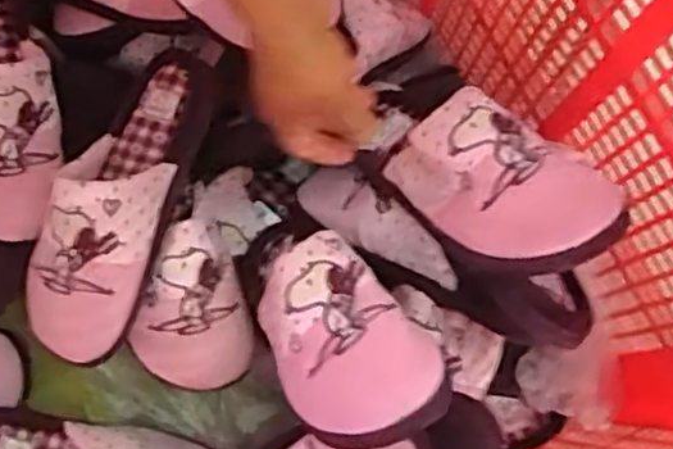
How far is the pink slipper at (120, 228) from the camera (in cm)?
62.8
